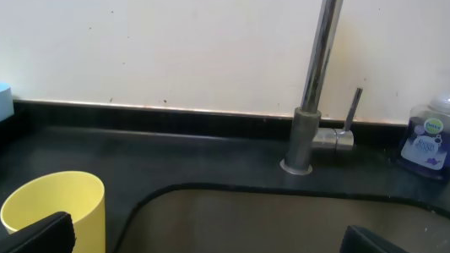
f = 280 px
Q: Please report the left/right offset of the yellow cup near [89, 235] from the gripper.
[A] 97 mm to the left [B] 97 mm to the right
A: [A] 97 mm to the left
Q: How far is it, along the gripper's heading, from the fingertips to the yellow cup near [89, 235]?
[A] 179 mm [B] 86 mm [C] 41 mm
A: [B] 86 mm
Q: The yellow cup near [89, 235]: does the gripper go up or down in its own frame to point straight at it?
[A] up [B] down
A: [B] down
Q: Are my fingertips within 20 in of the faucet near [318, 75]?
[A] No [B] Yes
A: [B] Yes
